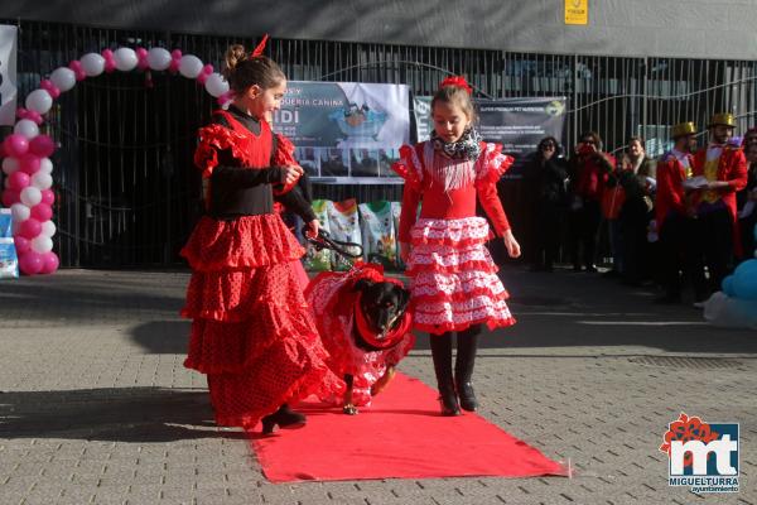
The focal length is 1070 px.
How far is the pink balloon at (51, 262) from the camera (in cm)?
1414.1
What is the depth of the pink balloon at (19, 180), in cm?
1369.5
